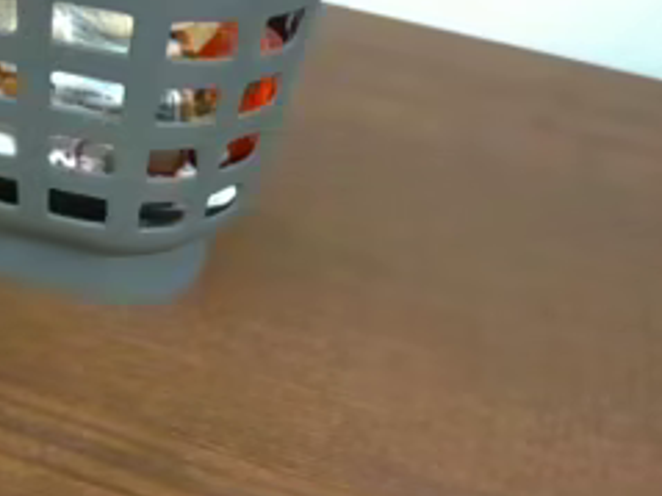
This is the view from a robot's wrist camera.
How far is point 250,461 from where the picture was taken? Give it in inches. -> 11.8
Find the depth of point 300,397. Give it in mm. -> 327
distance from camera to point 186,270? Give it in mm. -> 343
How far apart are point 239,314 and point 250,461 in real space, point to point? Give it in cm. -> 7.1
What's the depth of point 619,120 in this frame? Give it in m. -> 0.567
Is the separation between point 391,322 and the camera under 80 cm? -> yes
